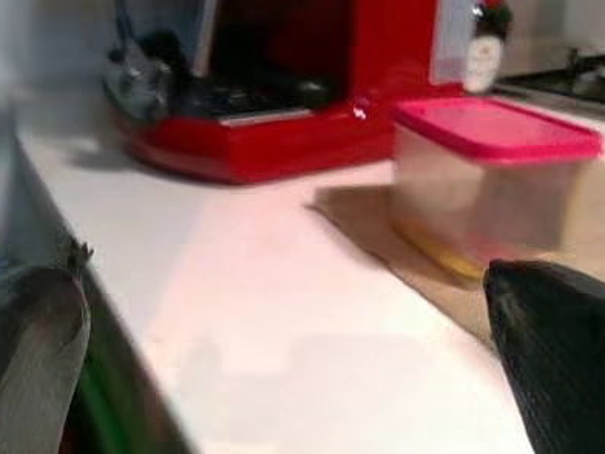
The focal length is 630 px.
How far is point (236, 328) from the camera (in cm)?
27.4
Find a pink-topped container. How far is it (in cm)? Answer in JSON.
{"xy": [488, 172], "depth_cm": 26.3}
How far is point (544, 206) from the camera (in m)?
0.28
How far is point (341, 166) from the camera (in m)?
0.46
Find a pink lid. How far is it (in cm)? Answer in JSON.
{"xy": [485, 130], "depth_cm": 28.2}
